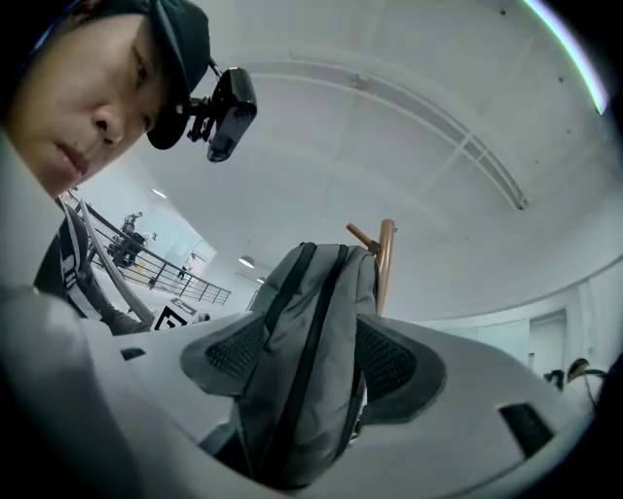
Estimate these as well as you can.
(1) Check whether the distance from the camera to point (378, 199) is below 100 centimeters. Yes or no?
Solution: No.
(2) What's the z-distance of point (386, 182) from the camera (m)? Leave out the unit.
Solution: 1.984
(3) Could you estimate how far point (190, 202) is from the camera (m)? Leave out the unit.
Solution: 3.140
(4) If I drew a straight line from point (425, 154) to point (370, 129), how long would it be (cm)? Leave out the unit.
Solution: 77.0
